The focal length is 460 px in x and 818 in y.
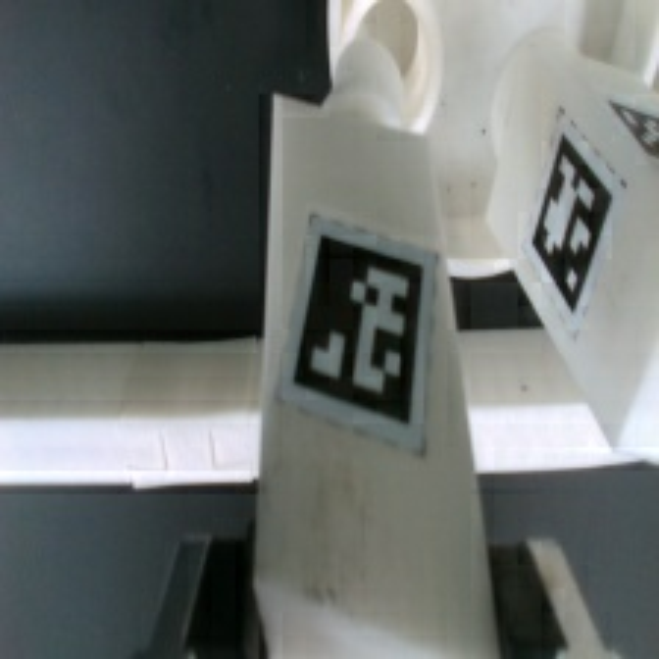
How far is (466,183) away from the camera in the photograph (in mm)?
173

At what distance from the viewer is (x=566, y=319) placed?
0.398 ft

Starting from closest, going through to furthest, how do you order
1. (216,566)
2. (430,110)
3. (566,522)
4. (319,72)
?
(216,566) → (430,110) → (319,72) → (566,522)

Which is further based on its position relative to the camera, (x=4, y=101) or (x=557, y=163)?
(x=4, y=101)

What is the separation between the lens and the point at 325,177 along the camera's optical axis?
87 mm

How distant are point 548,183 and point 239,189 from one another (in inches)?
4.46

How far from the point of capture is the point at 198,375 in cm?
19.5

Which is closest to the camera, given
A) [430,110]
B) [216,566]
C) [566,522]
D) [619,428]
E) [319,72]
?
[216,566]

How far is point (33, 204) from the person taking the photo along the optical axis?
0.616ft

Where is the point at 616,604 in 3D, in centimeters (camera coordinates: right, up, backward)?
(16.2, -9.1, -26.7)

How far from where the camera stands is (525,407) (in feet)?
0.600

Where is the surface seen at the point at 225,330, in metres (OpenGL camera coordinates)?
(-0.049, -0.002, -0.208)

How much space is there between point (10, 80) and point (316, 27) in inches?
4.50

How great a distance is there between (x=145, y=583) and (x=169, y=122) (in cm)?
15.6

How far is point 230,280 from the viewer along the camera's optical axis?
20.0cm

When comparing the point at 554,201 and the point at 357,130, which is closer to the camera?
the point at 357,130

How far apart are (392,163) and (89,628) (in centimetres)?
26.5

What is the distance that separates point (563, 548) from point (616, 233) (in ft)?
0.577

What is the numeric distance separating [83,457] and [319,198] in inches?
5.91

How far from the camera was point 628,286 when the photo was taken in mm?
104

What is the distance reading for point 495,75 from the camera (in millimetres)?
163

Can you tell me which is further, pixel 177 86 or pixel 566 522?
pixel 566 522

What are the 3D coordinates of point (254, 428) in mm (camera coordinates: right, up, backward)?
(-32, -23, -186)
